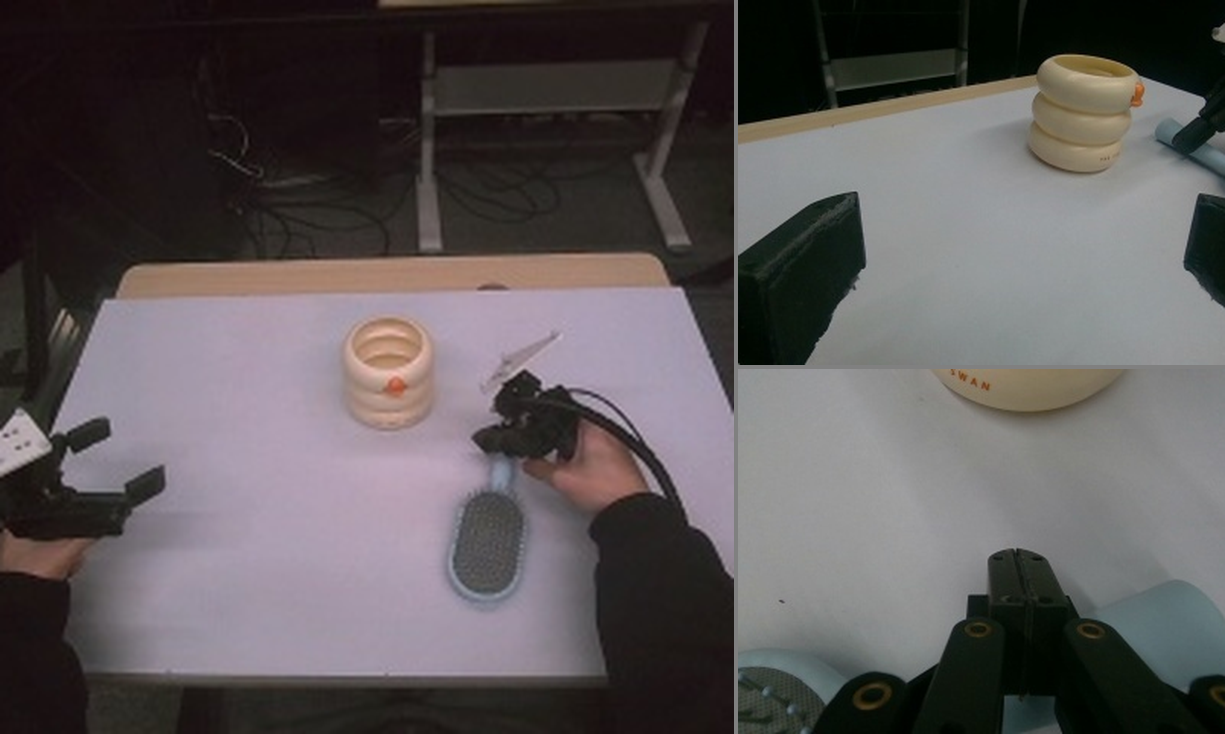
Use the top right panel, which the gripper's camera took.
Q: Looking at the picture, what's the actual width of the holder at 1084,115?
A: 9.7 centimetres
Q: What's the camera depth reading for the holder at 1084,115?
A: 30.3 centimetres
